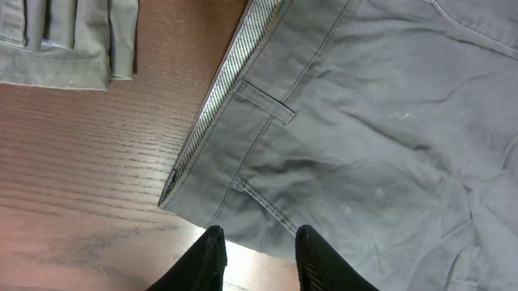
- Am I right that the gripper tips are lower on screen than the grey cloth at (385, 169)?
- yes
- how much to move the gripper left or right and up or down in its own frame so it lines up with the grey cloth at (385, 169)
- 11.1 centimetres right, then 5.0 centimetres down
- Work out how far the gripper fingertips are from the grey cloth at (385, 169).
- 17.9 centimetres
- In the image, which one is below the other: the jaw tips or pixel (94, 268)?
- pixel (94, 268)
